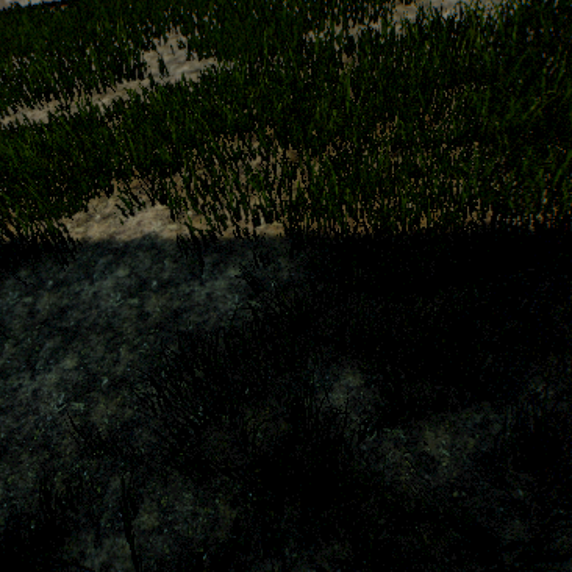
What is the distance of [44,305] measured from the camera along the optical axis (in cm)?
399

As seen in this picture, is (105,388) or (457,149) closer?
(105,388)

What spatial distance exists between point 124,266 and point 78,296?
0.46 meters

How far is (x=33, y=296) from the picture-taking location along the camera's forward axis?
4.11 m

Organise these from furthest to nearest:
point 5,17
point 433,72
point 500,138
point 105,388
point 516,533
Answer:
1. point 5,17
2. point 433,72
3. point 500,138
4. point 105,388
5. point 516,533

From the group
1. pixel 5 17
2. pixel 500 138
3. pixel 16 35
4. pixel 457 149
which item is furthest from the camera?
pixel 5 17

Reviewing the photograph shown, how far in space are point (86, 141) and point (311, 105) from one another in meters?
2.73

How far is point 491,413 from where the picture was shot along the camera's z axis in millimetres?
2794

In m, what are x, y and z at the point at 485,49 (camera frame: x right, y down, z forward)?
(1.99, -2.38, 5.37)

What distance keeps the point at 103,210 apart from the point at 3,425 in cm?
256

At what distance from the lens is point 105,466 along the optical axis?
2803mm

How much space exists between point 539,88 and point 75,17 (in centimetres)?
1011

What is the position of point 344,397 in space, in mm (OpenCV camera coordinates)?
(336, 671, 2977)

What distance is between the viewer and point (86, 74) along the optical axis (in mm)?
7498

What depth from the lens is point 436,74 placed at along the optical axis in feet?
18.3

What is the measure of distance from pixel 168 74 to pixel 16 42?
473 centimetres

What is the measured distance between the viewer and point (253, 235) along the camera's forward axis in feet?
13.6

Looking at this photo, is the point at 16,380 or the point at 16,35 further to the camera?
the point at 16,35

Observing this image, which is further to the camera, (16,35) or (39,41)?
(16,35)

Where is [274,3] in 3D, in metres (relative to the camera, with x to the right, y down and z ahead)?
(-0.25, -5.00, 9.14)

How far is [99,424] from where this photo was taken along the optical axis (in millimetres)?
3031

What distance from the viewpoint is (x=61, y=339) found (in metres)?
3.66

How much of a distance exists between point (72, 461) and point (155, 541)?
0.77 metres
